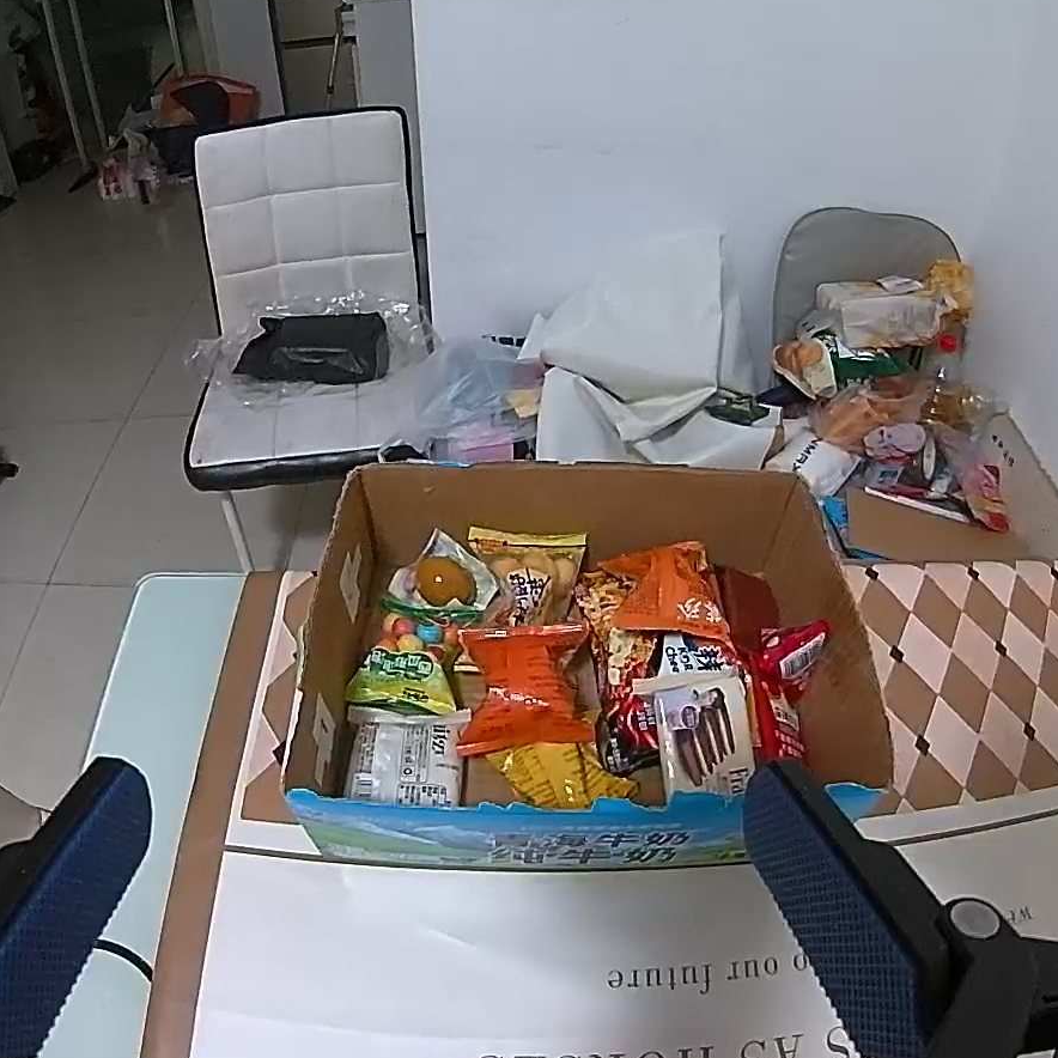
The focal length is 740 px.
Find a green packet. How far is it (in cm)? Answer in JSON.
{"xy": [396, 674], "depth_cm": 49.0}
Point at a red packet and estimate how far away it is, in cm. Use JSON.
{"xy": [784, 680], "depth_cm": 44.9}
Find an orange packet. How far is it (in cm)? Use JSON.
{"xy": [521, 686], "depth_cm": 44.1}
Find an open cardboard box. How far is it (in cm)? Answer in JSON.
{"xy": [843, 620], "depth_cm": 42.7}
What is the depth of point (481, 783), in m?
0.46
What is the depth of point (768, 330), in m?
1.17
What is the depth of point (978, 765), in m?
0.45
